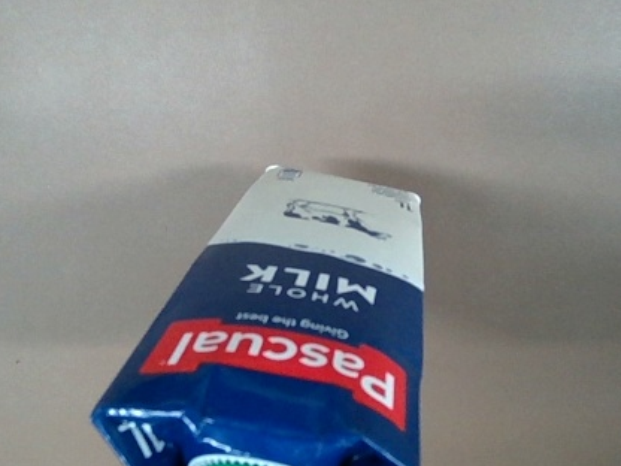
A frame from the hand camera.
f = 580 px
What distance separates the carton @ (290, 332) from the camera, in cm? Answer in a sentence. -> The image puts the carton @ (290, 332) at a depth of 13.2 centimeters.
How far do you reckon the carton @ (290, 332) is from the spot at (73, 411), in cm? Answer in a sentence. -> The distance from the carton @ (290, 332) to the spot at (73, 411) is 34.1 centimeters.
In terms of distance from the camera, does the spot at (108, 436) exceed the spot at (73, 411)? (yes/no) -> No.
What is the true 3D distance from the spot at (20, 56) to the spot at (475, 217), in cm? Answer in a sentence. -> The spot at (20, 56) and the spot at (475, 217) are 29.3 centimeters apart.
